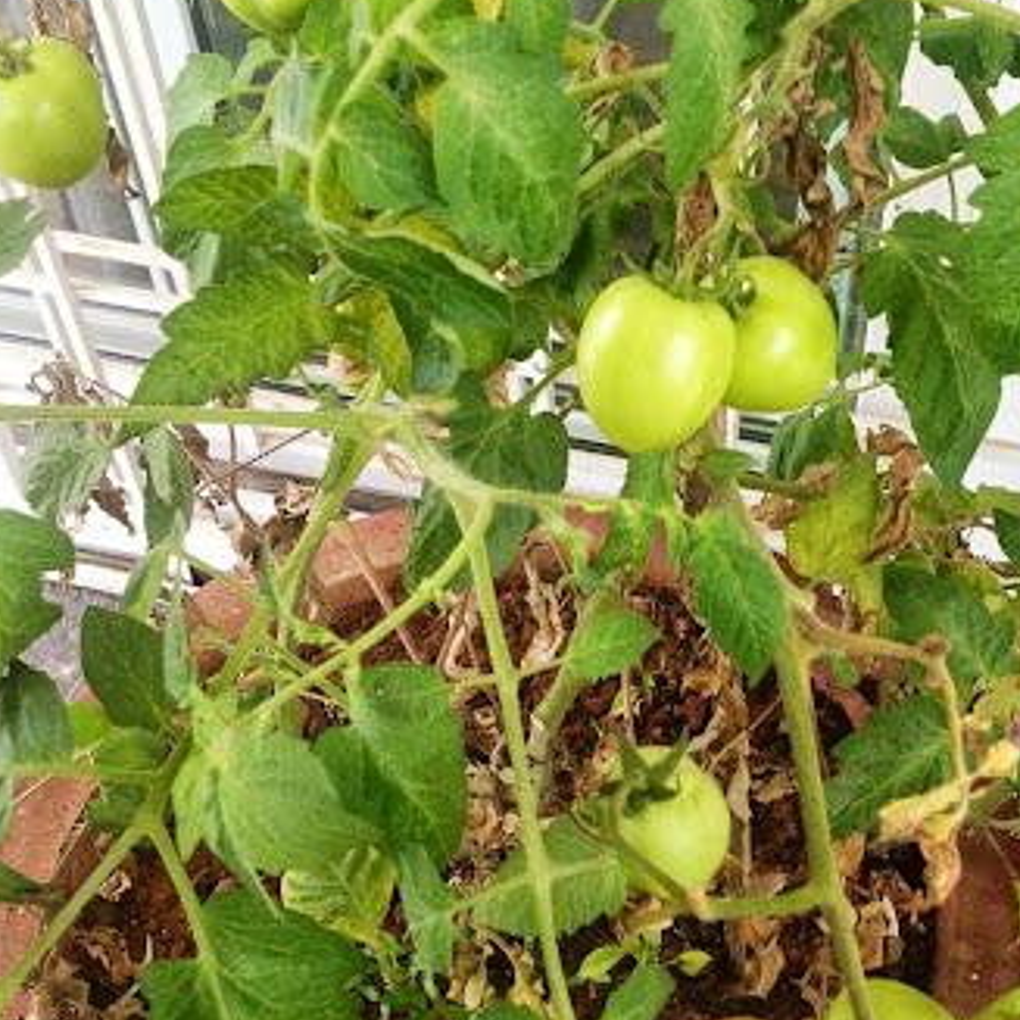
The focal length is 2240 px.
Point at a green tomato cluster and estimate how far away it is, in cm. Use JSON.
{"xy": [703, 354], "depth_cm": 54.7}
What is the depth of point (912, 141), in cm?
73.2
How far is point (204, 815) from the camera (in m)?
0.577
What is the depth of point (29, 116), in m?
0.717
